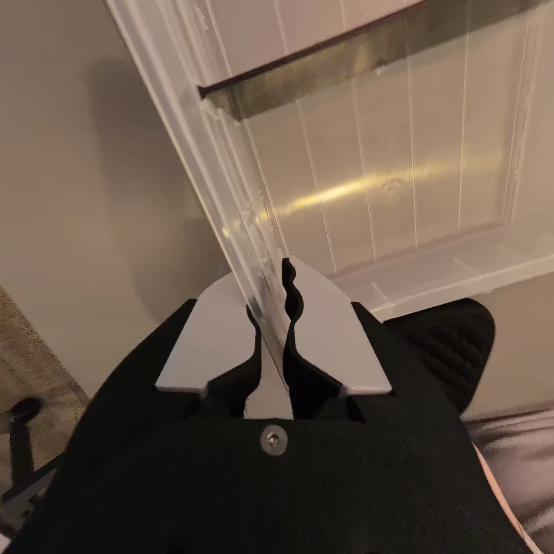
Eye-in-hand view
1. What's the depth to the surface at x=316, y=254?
0.19 m
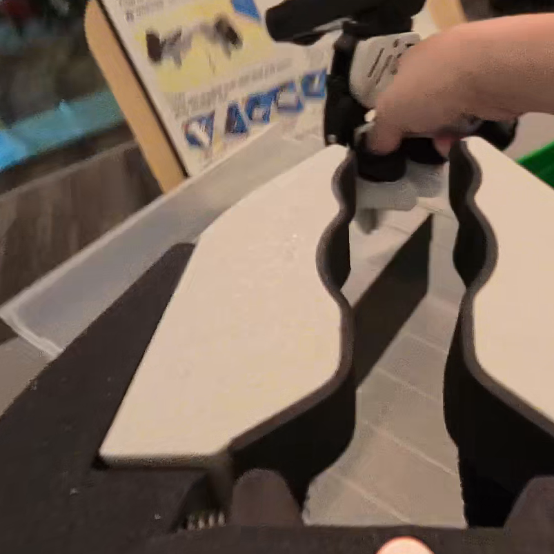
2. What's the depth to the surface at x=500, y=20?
0.24 m
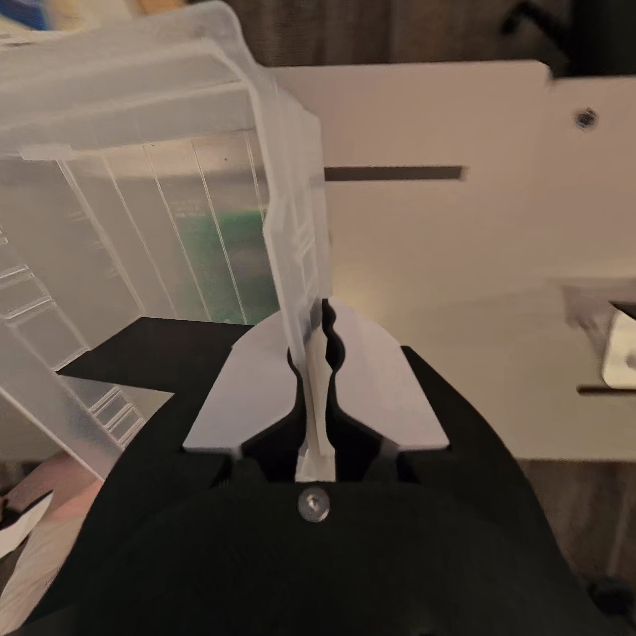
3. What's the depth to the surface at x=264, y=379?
0.08 m
